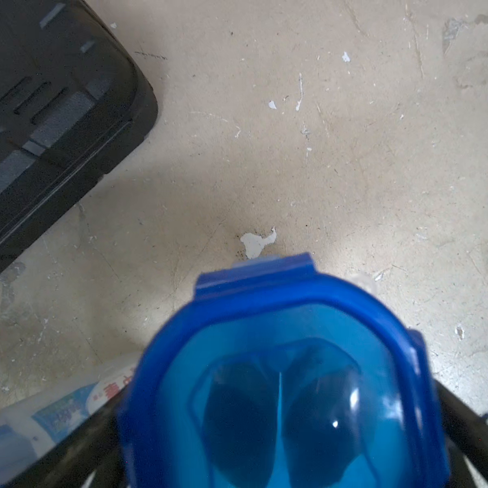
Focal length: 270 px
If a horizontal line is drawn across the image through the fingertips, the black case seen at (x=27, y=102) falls above it.
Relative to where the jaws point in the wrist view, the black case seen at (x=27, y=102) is 8.3 centimeters up.
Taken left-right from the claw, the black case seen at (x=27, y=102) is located 16.3 centimeters to the left.
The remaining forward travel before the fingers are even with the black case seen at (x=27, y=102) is 13.0 centimeters.
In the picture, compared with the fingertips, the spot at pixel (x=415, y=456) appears lower.
